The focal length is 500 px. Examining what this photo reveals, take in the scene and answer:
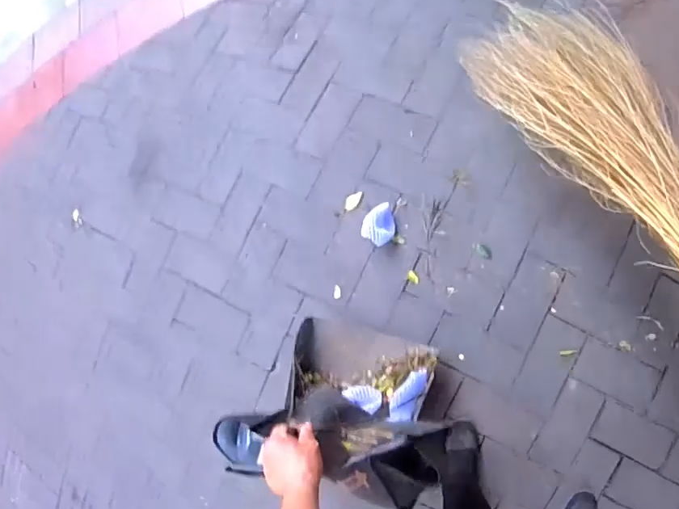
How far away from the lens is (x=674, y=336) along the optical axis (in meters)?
1.07

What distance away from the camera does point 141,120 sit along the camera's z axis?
5.394 ft

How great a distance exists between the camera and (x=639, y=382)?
108.0 centimetres

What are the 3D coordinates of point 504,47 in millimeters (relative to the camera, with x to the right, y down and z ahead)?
(360, -489, 1028)

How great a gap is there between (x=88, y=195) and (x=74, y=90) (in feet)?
1.78

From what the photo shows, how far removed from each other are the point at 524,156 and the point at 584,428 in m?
0.73

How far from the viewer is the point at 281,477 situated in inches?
22.51

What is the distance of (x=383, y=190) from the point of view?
52.64 inches

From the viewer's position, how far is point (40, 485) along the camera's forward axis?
155.4cm

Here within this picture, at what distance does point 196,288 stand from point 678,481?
4.870 ft

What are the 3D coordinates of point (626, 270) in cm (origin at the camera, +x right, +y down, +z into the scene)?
(73.3, 1.5, 113.3)

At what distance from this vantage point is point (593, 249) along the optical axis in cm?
117.6

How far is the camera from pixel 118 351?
1.53 metres

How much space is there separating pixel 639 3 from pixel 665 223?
1.19m

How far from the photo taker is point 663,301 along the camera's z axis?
1097 millimetres

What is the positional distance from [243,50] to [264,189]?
52.9 cm

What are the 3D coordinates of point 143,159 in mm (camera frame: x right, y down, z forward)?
(-670, -348, 1610)
